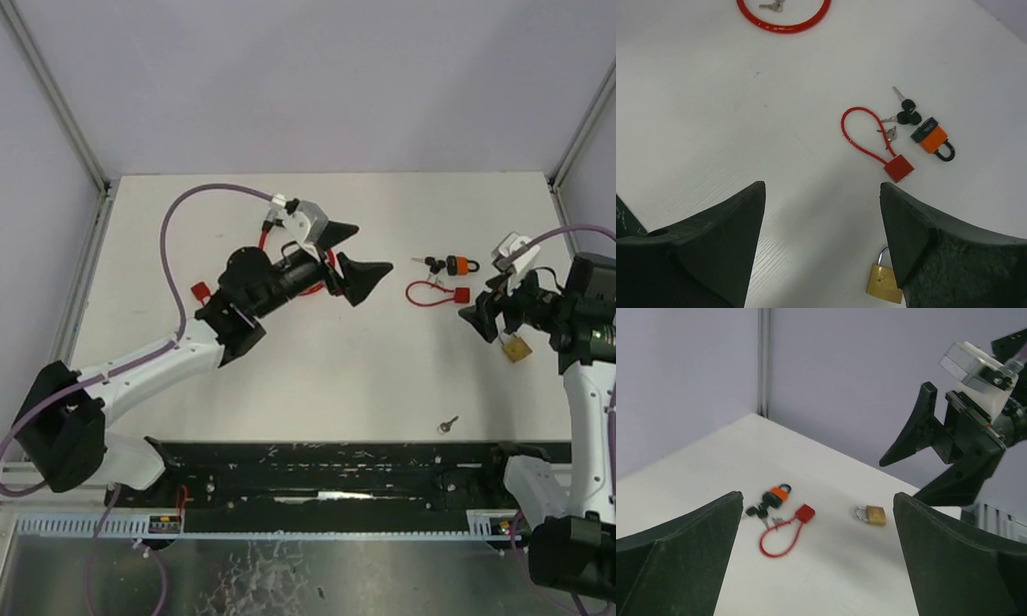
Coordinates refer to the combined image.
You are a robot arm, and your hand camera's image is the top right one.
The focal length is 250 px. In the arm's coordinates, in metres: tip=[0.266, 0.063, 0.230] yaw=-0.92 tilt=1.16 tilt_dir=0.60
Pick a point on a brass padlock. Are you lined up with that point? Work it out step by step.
Brass padlock: at (886, 279)
Spot straight below the gripper: (807, 213)
Offset right in the image ≈ 0.105 m
Offset up in the image ≈ -0.086 m
Image right, in the arm's axes = (cos(yaw), sin(yaw)) = (cos(-0.92), sin(-0.92)) = (0.606, -0.796)
Image up, in the arm's axes = (-sin(yaw), cos(yaw)) = (0.796, 0.606)
Move = offset right * image right + offset up * image up = 0.105 * (0.606, -0.796) + (-0.086) * (0.796, 0.606) = (-0.005, -0.136) m
New position = tip + move = (0.266, 0.063) + (-0.005, -0.136) = (0.261, -0.073) m
Distance to move = sqrt((-0.005)^2 + (-0.136)^2) = 0.136 m
Lined up (within 0.02 m)? 0.136 >= 0.02, so no
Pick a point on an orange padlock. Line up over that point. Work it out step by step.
Orange padlock: at (931, 138)
Spot straight below the gripper: (807, 213)
Offset right in the image ≈ 0.189 m
Offset up in the image ≈ 0.114 m
Image right, in the arm's axes = (cos(yaw), sin(yaw)) = (cos(-0.92), sin(-0.92)) = (0.606, -0.796)
Image up, in the arm's axes = (-sin(yaw), cos(yaw)) = (0.796, 0.606)
Move = offset right * image right + offset up * image up = 0.189 * (0.606, -0.796) + 0.114 * (0.796, 0.606) = (0.205, -0.081) m
New position = tip + move = (0.266, 0.063) + (0.205, -0.081) = (0.471, -0.018) m
Distance to move = sqrt(0.205^2 + (-0.081)^2) = 0.220 m
Lined up to begin with (within 0.02 m)? 0.220 >= 0.02, so no
